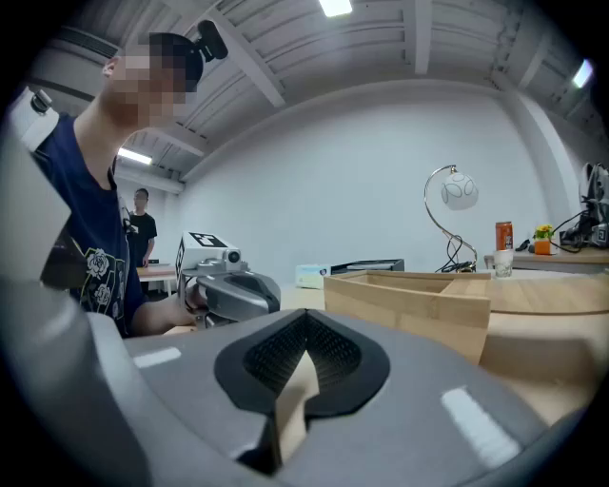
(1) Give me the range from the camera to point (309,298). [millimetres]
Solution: 418 mm
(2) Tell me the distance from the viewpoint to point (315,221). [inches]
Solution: 48.9 in
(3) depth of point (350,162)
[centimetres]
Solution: 113.7 cm
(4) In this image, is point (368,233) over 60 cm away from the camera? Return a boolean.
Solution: True
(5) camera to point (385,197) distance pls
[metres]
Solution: 1.022 m
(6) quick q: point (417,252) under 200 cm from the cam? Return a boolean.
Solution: True
